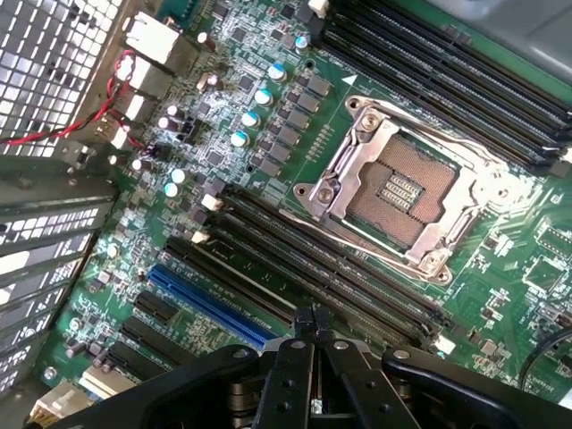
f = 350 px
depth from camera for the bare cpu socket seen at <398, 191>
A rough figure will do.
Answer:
The bare cpu socket seen at <398, 191> sits about 8 inches away.
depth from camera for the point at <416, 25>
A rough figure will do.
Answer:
The point at <416, 25> sits about 7 inches away.
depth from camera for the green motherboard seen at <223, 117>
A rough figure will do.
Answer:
The green motherboard seen at <223, 117> sits about 8 inches away.
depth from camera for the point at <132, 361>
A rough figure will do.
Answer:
The point at <132, 361> sits about 9 inches away.
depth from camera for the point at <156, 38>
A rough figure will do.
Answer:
The point at <156, 38> sits about 7 inches away.
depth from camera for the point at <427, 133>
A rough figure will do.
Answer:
The point at <427, 133> sits about 7 inches away.
